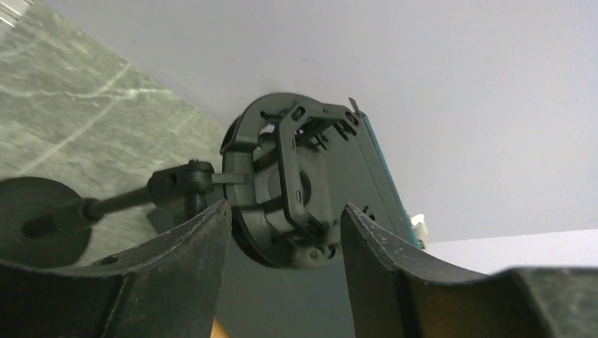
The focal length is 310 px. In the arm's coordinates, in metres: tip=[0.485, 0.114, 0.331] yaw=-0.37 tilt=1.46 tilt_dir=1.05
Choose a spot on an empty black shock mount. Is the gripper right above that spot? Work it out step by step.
Empty black shock mount: at (293, 183)
Going straight down, the gripper lands at: (278, 208)
Offset right in the image ≈ 0.003 m
Offset up in the image ≈ 0.013 m
Image right, in the arm's axes = (cos(yaw), sin(yaw)) = (cos(-0.37), sin(-0.37)) = (0.932, -0.362)
Image up, in the arm's axes = (-sin(yaw), cos(yaw)) = (0.362, 0.932)
Move = offset right × image right + offset up × image up = 0.003 × (0.932, -0.362) + 0.013 × (0.362, 0.932) = (0.008, 0.011) m
New position = tip + move = (0.485, 0.114) + (0.008, 0.011) = (0.493, 0.125) m
Length of the move = √(0.008² + 0.011²) = 0.014 m
Lined up (within 0.02 m)? 0.014 < 0.02, so yes
